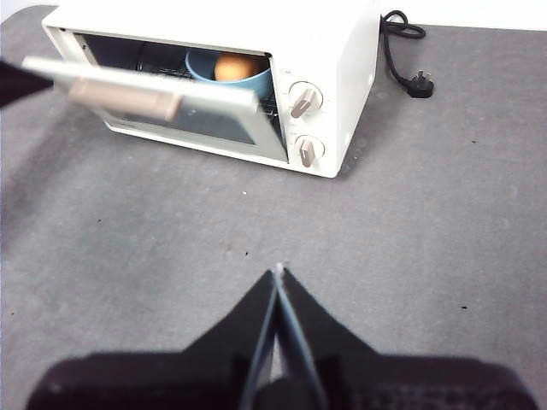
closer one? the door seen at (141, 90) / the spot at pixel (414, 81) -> the door seen at (141, 90)
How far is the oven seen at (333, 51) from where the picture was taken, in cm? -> 35.5 centimeters
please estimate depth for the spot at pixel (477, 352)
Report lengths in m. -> 0.382 meters
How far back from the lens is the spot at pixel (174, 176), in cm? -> 56.0 centimeters
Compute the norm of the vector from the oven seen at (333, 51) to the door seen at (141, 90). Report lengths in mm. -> 200 millimeters
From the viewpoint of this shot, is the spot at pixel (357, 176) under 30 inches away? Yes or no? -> yes
